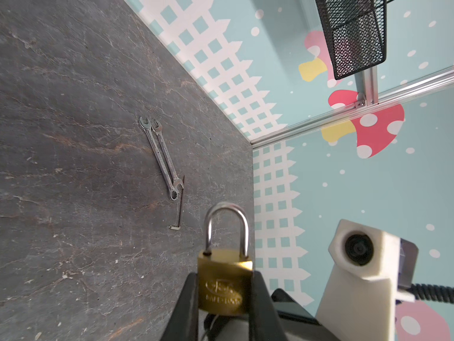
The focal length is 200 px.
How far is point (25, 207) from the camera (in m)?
0.229
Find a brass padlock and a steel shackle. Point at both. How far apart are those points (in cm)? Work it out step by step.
Brass padlock: at (224, 265), depth ~ 8.7 cm
Steel shackle: at (244, 246), depth ~ 9.4 cm
Gap across the image ~ 1.1 cm
Depth gap = 9.4 - 8.7 = 0.7 cm
Distance = sqrt(gap across the image**2 + depth gap**2) = sqrt(1.1**2 + 0.7**2) = 1.3 cm
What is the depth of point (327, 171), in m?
0.675
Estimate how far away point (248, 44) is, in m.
0.535
